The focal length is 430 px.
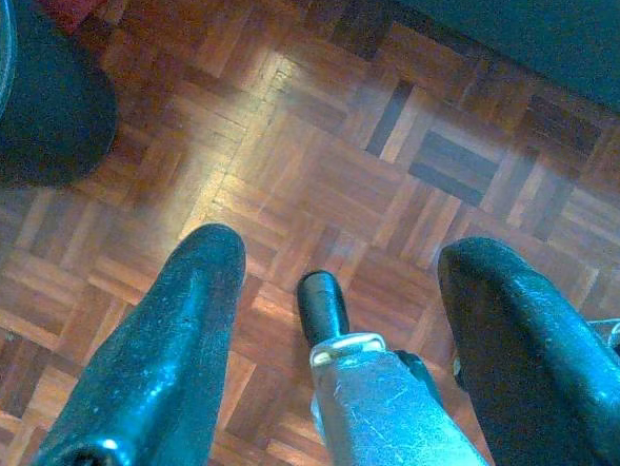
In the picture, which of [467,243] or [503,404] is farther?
[467,243]

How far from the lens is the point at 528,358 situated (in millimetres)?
64

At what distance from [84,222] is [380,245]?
0.45m

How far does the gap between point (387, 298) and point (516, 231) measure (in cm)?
23.0

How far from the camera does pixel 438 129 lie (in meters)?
0.65

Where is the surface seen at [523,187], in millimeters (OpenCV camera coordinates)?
(336, -72, 663)

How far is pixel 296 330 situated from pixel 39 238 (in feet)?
1.36

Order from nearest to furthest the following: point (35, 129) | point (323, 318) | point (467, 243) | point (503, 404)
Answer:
point (503, 404)
point (467, 243)
point (35, 129)
point (323, 318)

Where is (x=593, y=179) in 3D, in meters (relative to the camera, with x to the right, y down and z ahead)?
(0.450, -0.084, 0.666)

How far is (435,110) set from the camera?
652 millimetres

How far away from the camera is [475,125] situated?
0.66 m

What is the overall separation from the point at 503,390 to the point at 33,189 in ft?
2.39

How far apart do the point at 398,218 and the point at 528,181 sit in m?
0.22

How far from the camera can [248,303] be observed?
2.141 ft

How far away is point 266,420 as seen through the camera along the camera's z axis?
663 millimetres

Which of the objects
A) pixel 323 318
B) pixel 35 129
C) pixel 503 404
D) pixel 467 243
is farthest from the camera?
pixel 323 318

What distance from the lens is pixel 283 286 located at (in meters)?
0.65

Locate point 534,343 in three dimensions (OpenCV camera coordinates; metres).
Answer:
(0.034, 0.017, 0.063)

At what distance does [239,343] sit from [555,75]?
24.58 inches

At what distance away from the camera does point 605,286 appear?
674 millimetres

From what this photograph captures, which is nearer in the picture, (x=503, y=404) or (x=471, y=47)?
(x=503, y=404)

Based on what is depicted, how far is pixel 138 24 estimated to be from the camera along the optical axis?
24.89 inches
